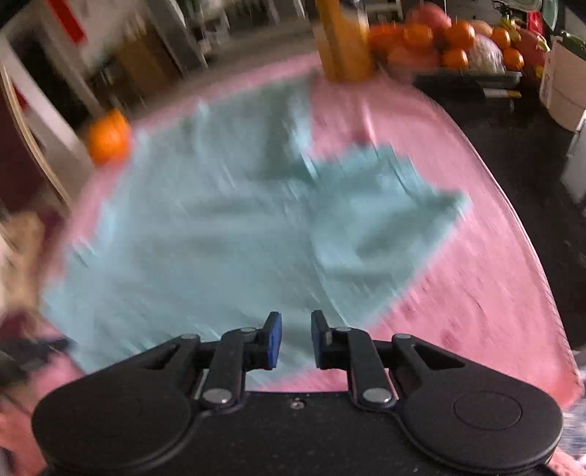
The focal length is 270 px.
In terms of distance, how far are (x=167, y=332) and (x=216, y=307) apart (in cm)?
5.9

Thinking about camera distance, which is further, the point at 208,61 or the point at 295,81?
the point at 208,61

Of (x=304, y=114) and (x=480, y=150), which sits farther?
(x=304, y=114)

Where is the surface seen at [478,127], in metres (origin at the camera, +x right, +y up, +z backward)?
(0.229, 0.163, -0.267)

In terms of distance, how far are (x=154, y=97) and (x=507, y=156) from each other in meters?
2.48

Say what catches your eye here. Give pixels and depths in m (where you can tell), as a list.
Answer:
- T-shirt [220, 238]: 0.275 m
- dark counter [531, 165]

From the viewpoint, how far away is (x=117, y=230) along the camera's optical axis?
344mm

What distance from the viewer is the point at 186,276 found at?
263 mm

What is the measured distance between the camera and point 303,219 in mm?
255

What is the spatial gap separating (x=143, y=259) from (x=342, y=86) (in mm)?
389

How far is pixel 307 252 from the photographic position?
0.777 ft

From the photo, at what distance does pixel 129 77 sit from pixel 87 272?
2.25 m

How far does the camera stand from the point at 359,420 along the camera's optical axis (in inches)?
1.98

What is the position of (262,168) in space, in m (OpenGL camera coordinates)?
(-0.044, 0.103, -0.313)

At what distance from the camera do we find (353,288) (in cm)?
21.2

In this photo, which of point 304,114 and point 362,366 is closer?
point 362,366

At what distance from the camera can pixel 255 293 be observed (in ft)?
0.77

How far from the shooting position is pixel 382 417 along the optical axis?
5.1cm
